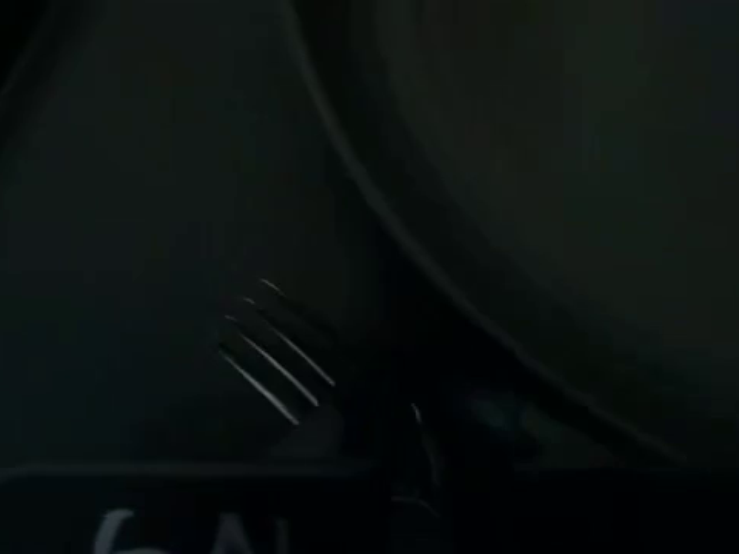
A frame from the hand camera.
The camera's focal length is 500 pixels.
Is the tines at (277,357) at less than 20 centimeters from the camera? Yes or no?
yes

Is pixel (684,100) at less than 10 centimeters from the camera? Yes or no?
no

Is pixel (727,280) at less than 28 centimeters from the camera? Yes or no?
yes

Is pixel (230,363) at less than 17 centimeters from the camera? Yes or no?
yes

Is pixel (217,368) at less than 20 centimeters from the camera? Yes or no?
yes

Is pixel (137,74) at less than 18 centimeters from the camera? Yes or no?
yes

